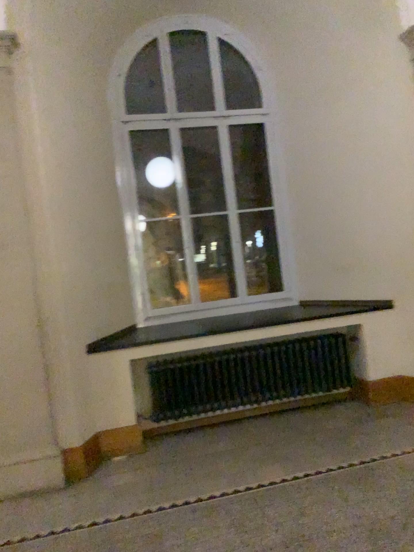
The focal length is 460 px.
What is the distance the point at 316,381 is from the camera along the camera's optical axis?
4305mm

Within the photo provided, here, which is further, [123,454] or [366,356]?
[366,356]

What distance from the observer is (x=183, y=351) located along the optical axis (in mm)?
3916

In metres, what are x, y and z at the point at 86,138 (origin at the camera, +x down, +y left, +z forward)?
(-1.21, 1.10, 4.25)

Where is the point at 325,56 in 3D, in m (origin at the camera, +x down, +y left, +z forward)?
(-2.13, -1.19, 4.61)

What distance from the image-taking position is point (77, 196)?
3.95 meters

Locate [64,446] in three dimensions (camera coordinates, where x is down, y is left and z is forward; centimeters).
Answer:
(131, 105, 344)

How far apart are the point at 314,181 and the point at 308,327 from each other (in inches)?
63.8

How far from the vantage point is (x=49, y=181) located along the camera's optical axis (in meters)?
3.53

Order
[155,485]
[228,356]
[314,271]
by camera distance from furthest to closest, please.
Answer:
[314,271], [228,356], [155,485]

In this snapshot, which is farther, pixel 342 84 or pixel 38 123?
pixel 342 84

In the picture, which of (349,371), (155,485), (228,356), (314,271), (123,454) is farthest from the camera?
(314,271)

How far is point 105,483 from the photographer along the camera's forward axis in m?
3.29

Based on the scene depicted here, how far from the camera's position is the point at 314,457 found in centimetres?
329

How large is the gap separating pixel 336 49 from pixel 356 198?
1.46m

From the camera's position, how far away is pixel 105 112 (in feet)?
15.6

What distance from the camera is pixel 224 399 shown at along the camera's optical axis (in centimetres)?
412

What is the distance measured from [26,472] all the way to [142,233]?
8.39 feet

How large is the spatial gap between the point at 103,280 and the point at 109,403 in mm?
1122

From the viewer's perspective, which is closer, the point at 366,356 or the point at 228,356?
the point at 228,356

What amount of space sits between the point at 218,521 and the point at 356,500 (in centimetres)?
81

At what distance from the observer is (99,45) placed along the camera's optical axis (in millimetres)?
4605

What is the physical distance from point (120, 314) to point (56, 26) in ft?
8.57
